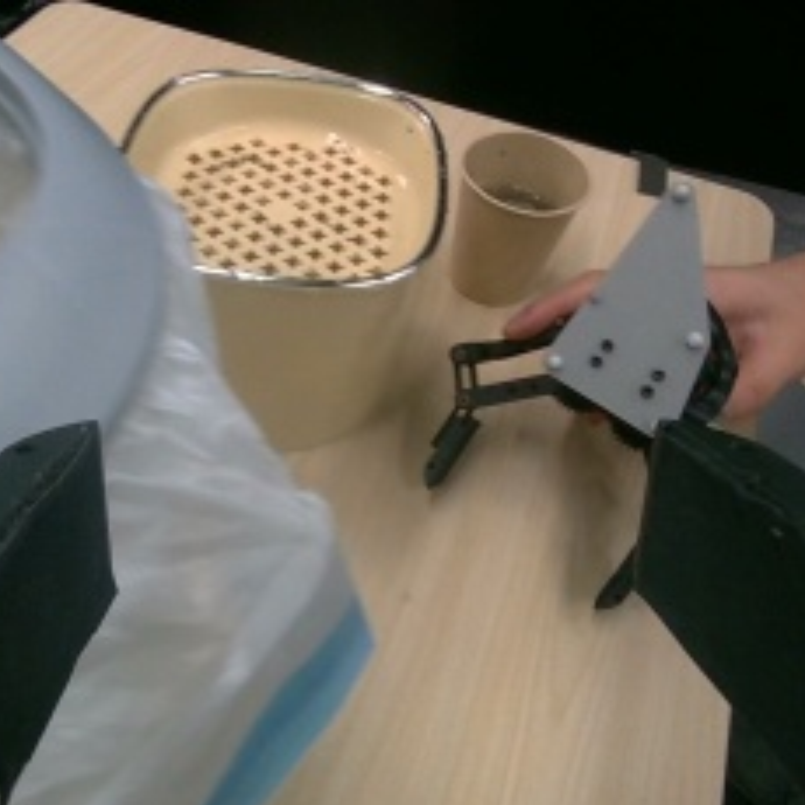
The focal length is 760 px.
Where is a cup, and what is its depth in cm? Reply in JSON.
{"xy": [526, 180], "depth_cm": 45.4}
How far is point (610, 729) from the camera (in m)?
0.328
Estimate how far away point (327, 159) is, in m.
0.377
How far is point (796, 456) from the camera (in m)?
0.856
